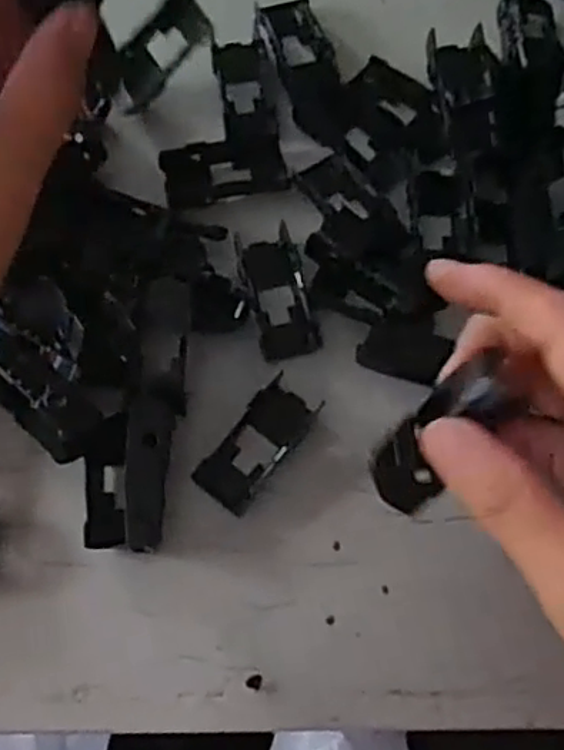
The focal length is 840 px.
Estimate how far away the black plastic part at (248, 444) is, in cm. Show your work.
Endpoints: (298, 394), (212, 498)
True size ≈ 5.2 cm
Apparent size = √((298 − 212)² + (498 − 394)²) = 135 px
Depth = focal length × true size ÷ apparent size = 840 × 5.2 ÷ 135 = 32.4 cm
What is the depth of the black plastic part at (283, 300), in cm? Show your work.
Endpoints: (263, 240), (295, 358)
True size ≈ 4.9 cm
Apparent size = √((295 − 263)² + (358 − 240)²) = 122 px
Depth = focal length × true size ÷ apparent size = 840 × 4.9 ÷ 122 = 33.7 cm
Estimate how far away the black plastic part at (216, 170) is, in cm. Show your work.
Endpoints: (164, 184), (282, 156)
True size ≈ 5.2 cm
Apparent size = √((282 − 164)² + (184 − 156)²) = 121 px
Depth = focal length × true size ÷ apparent size = 840 × 5.2 ÷ 121 = 36.1 cm
